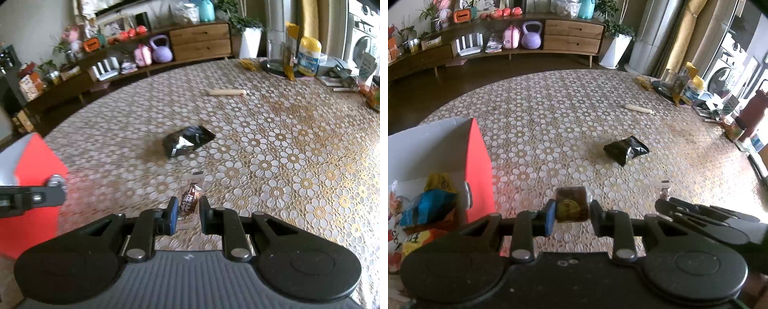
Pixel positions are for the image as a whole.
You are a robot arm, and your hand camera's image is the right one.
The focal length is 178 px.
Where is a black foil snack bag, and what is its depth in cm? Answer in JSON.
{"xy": [626, 149], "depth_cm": 30.3}
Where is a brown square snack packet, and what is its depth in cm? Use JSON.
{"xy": [571, 202], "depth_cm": 13.0}
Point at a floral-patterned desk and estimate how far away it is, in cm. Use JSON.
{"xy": [554, 114], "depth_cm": 37.3}
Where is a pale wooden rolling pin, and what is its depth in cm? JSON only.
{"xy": [638, 109], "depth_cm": 42.2}
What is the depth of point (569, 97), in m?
0.415
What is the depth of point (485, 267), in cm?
5.1
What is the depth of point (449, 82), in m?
1.191
